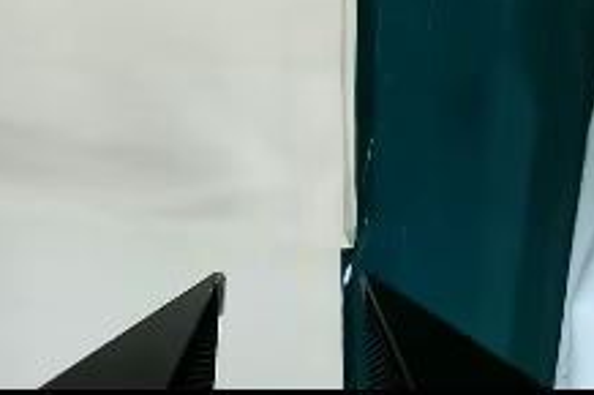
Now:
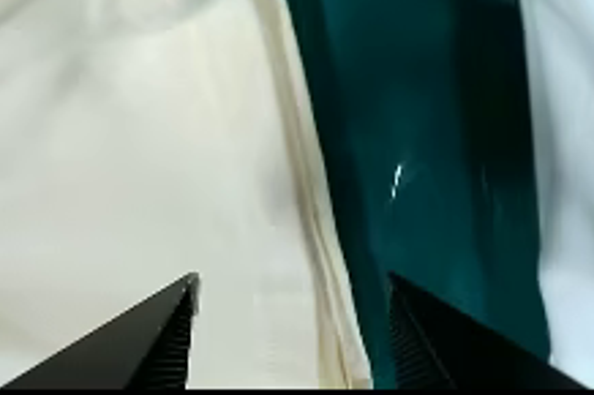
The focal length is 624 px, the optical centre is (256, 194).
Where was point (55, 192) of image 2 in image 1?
[197, 206]
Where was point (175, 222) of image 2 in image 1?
[288, 244]
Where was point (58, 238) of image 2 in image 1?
[183, 245]
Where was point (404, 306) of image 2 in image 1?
on the gripper
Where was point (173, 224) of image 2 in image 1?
[285, 246]
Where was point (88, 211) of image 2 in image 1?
[218, 226]
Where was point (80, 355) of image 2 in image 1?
on the gripper
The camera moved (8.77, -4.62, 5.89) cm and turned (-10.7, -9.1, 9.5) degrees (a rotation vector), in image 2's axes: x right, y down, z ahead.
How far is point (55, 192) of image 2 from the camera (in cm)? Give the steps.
Match in image 1: (197, 206)
Lens distortion: small
With the camera's turn undone = (197, 206) rotated by (10.7, 9.1, -9.5) degrees = (289, 90)
Parallax in x = 289 − 55 = 234 px
Pixels from centre = 289 − 256 = 33 px
Depth = (focal length × move right − pixels from centre × move ahead) / parallax = (624 × 8.77 − 33 × 5.89) / 234 = (5472.48 − 194.37) / 234 = 5278.11 / 234 = 22.6 cm
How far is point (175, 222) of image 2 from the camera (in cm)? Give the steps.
Match in image 1: (288, 244)
Lens distortion: small
With the camera's turn undone = (288, 244) rotated by (10.7, 9.1, -9.5) degrees = (387, 113)
Parallax in x = 387 − 175 = 212 px
Pixels from centre = 387 − 256 = 131 px
Depth = (focal length × move right − pixels from centre × move ahead) / parallax = (624 × 8.77 − 131 × 5.89) / 212 = (5472.48 − 771.59) / 212 = 4700.89 / 212 = 22.2 cm
